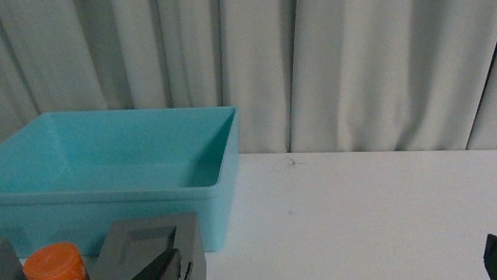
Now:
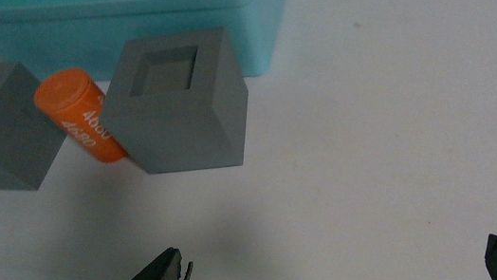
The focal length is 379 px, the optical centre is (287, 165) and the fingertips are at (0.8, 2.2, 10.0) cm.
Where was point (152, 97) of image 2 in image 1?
[132, 266]
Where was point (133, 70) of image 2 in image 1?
[120, 244]
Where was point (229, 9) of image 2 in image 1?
[200, 200]
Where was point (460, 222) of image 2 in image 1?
out of view
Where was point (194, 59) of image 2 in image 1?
[171, 236]
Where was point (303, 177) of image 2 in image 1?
out of view
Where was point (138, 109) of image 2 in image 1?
[121, 276]
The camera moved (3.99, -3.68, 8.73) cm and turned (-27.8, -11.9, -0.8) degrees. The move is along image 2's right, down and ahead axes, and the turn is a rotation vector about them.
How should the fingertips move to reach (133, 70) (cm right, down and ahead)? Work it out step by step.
In image 1: (120, 244)
Lens distortion: small
Corrected for the turn = (120, 244) rotated by (27.8, 11.9, 0.8) degrees = (206, 55)
Shift in x = 206 - 133 = 73 px
Pixels from centre = 206 - 287 = -81 px
Depth = (focal length * move right - pixels from centre * move ahead) / shift = (379 * 3.99 - (-81) * 8.73) / 73 = (1512.21 - (-707.13)) / 73 = 2219.34 / 73 = 30.4 cm
Right of the camera ~ -12.5 cm
Down from the camera ~ -7.7 cm
From the fingertips = (right, down, depth) - fingertips = (-12.5, -7.7, 30.4) - (0.8, 2.2, 10.0) = (-13.3, -9.9, 20.4) cm
Between the fingers? no
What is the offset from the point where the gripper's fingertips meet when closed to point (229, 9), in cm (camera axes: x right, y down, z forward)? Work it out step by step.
In image 1: (200, 200)
Lens distortion: small
Corrected for the turn = (200, 200) rotated by (27.8, 11.9, 0.8) degrees = (279, 8)
Shift in x = 279 - 229 = 50 px
Pixels from centre = 279 - 287 = -8 px
Depth = (focal length * move right - pixels from centre * move ahead) / shift = (379 * 3.99 - (-8) * 8.73) / 50 = (1512.21 - (-69.84)) / 50 = 1582.05 / 50 = 31.6 cm
Right of the camera = (x - centre x) * depth / focal length = (229 - 287) * 31.6 / 379 = -4.8 cm
Down from the camera = (y - centre y) * depth / focal length = (9 - 165) * 31.6 / 379 = -13.0 cm
From the fingertips = (right, down, depth) - fingertips = (-4.8, -13.0, 31.6) - (0.8, 2.2, 10.0) = (-5.6, -15.2, 21.6) cm
Between the fingers? no
